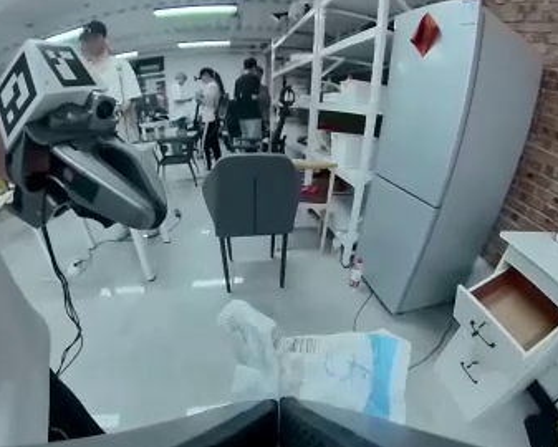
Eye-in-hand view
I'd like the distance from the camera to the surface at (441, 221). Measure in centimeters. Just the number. 114.9
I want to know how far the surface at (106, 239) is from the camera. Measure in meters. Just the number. 2.209
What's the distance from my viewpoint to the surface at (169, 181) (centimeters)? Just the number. 379.2
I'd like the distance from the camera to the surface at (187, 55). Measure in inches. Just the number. 215.1
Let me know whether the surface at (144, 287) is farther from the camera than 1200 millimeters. Yes.
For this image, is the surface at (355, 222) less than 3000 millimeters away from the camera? Yes.
